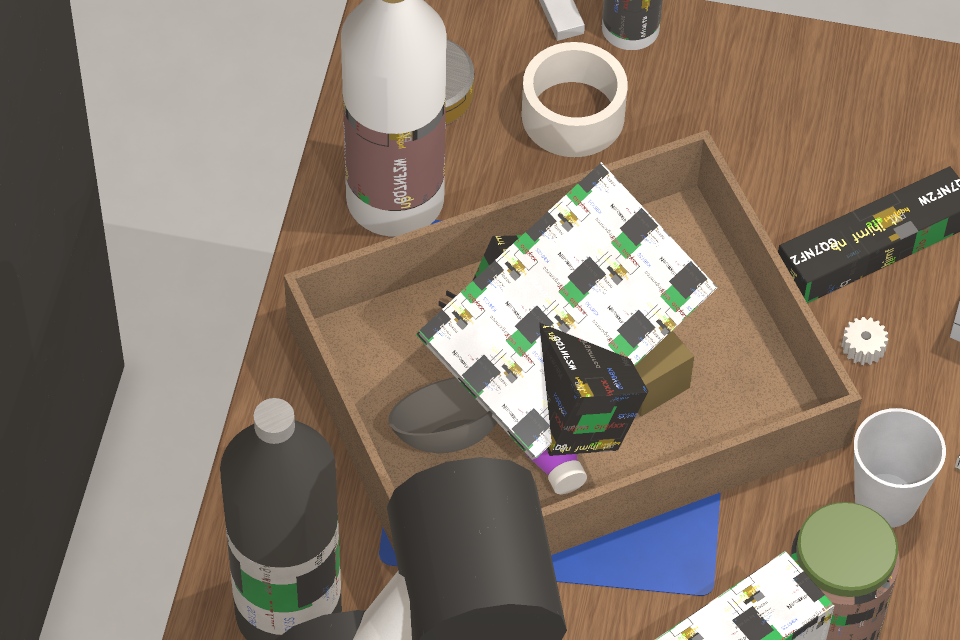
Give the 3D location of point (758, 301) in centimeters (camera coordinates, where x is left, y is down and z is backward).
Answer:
(-24.5, -1.6, -272.6)

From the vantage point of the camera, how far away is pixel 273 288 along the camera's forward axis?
107.42 inches

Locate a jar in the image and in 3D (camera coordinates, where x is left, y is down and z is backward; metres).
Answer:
[850,566], at (-0.290, 0.193, -2.434)

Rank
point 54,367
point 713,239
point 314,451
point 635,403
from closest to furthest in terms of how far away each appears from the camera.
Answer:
point 314,451
point 635,403
point 713,239
point 54,367

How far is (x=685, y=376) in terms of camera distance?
2.654 m

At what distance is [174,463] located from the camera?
3.650 meters

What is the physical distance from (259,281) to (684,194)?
1103 mm

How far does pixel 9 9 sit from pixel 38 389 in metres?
0.537

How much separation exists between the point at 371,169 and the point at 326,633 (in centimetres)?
58.9

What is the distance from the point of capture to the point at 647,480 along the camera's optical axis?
2549 mm

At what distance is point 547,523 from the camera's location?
2.538m

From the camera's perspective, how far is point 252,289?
12.413 feet

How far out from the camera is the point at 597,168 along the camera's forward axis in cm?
257.9

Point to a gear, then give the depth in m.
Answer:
(864, 341), 2.688 m

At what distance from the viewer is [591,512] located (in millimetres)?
2555

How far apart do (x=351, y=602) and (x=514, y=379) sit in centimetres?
22.8

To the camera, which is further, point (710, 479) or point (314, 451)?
point (710, 479)

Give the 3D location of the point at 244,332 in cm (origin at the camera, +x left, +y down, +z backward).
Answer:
(28.4, 1.5, -375.0)

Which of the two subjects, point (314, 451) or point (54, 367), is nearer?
point (314, 451)
